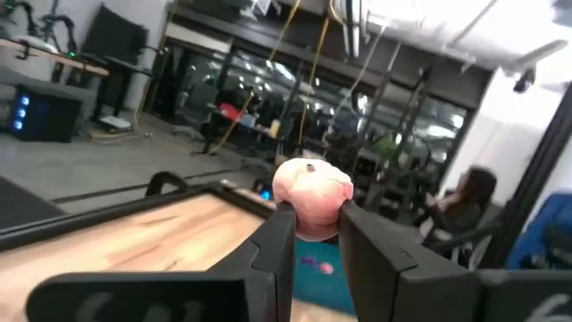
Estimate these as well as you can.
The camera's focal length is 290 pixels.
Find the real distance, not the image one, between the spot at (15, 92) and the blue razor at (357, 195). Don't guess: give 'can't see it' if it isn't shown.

can't see it

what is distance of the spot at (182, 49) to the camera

4.84 meters.

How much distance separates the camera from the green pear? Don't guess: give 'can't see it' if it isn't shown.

can't see it

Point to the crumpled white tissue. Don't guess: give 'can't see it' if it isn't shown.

can't see it

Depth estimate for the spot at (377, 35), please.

4.30 meters.

